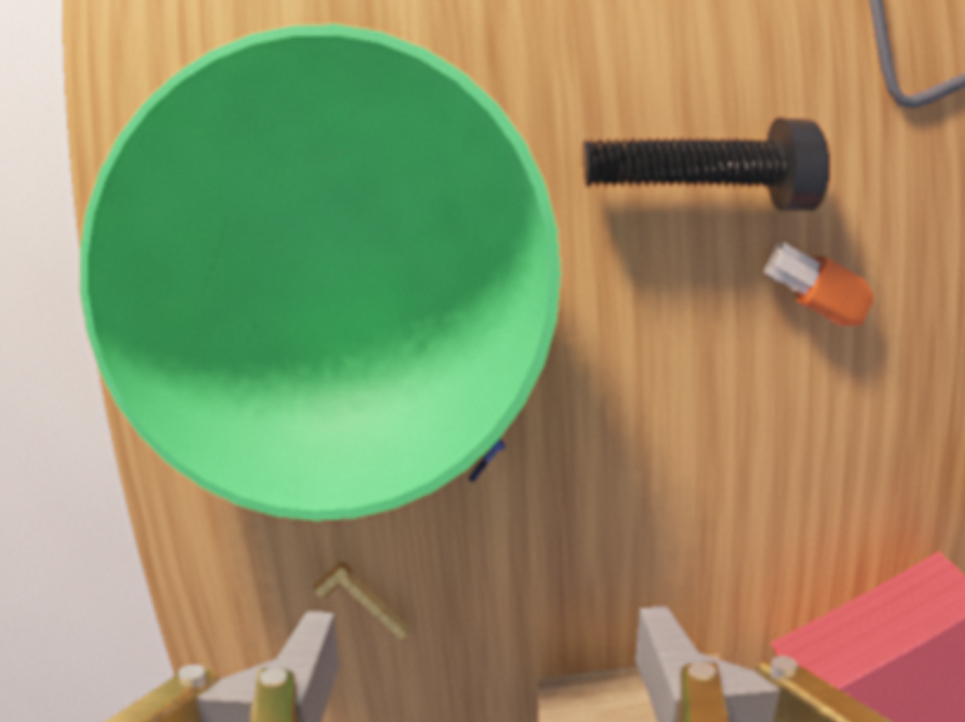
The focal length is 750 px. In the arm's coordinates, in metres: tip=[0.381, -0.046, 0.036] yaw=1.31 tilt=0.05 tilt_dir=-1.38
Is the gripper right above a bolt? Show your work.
Bolt: pixel (484, 461)
Where the gripper would land: (499, 455)
Offset right in the picture ≈ -0.005 m
Offset up in the picture ≈ -0.001 m
Picture right, in the arm's axes = (cos(yaw), sin(yaw)) = (cos(1.31), sin(1.31)) = (0.258, 0.966)
Picture up, in the arm's axes = (-sin(yaw), cos(yaw)) = (-0.966, 0.258)
Move = offset right * picture right + offset up * picture up = -0.005 * (0.258, 0.966) + (-0.001) * (-0.966, 0.258) = (0.000, -0.005) m
Target = tip + move = (0.381, -0.046) + (0.000, -0.005) = (0.381, -0.051) m
Distance to move = sqrt(0.000^2 + (-0.005)^2) = 0.005 m
Lined up (within 0.02 m)? 0.005 < 0.02, so yes
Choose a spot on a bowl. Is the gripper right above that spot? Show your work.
Bowl: pixel (319, 272)
Where the gripper would land: (499, 455)
Offset right in the picture ≈ -0.060 m
Offset up in the picture ≈ 0.065 m
Picture right, in the arm's axes = (cos(yaw), sin(yaw)) = (cos(1.31), sin(1.31)) = (0.258, 0.966)
Picture up, in the arm's axes = (-sin(yaw), cos(yaw)) = (-0.966, 0.258)
Move = offset right * picture right + offset up * picture up = -0.060 * (0.258, 0.966) + 0.065 * (-0.966, 0.258) = (-0.078, -0.041) m
Target = tip + move = (0.381, -0.046) + (-0.078, -0.041) = (0.303, -0.087) m
Distance to move = sqrt((-0.078)^2 + (-0.041)^2) = 0.088 m
Lined up (within 0.02 m)? 0.088 >= 0.02, so no
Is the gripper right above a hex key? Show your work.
Hex key: pixel (362, 593)
Where the gripper would land: (499, 455)
Offset right in the picture ≈ -0.052 m
Offset up in the picture ≈ -0.053 m
Picture right, in the arm's axes = (cos(yaw), sin(yaw)) = (cos(1.31), sin(1.31)) = (0.258, 0.966)
Picture up, in the arm's axes = (-sin(yaw), cos(yaw)) = (-0.966, 0.258)
Move = offset right * picture right + offset up * picture up = -0.052 * (0.258, 0.966) + (-0.053) * (-0.966, 0.258) = (0.038, -0.064) m
Target = tip + move = (0.381, -0.046) + (0.038, -0.064) = (0.419, -0.110) m
Distance to move = sqrt(0.038^2 + (-0.064)^2) = 0.074 m
Lined up (within 0.02 m)? 0.074 >= 0.02, so no
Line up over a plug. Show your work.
Plug: pixel (822, 284)
Where the gripper would land: (499, 455)
Offset right in the picture ≈ 0.107 m
Offset up in the picture ≈ 0.064 m
Picture right, in the arm's axes = (cos(yaw), sin(yaw)) = (cos(1.31), sin(1.31)) = (0.258, 0.966)
Picture up, in the arm's axes = (-sin(yaw), cos(yaw)) = (-0.966, 0.258)
Move = offset right * picture right + offset up * picture up = 0.107 * (0.258, 0.966) + 0.064 * (-0.966, 0.258) = (-0.034, 0.120) m
Target = tip + move = (0.381, -0.046) + (-0.034, 0.120) = (0.347, 0.074) m
Distance to move = sqrt((-0.034)^2 + 0.120^2) = 0.125 m
Lined up before the move (within 0.02 m)? 0.125 >= 0.02, so no
